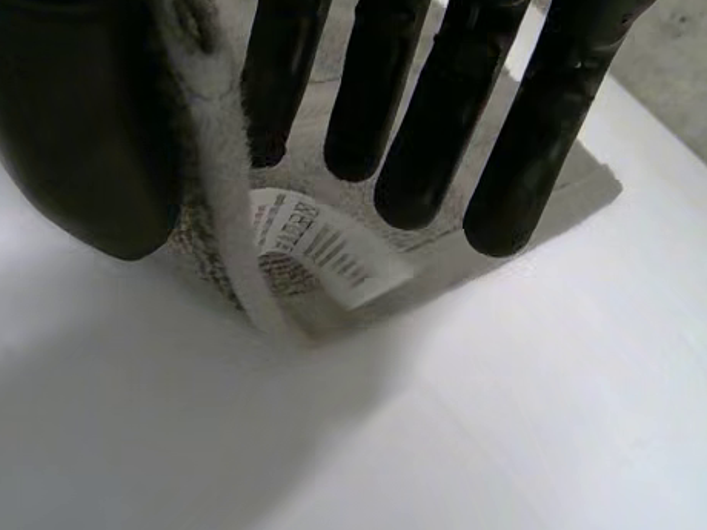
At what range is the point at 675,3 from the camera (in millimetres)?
586

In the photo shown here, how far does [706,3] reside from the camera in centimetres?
57.4

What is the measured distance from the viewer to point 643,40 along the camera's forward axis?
611 millimetres

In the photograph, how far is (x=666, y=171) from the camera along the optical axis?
533mm

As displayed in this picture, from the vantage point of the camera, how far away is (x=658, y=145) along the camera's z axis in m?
0.573

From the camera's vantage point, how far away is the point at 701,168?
1.961ft

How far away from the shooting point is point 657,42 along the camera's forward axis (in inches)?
23.84

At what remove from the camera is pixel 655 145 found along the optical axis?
1.862 ft

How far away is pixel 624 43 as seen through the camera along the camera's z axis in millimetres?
620
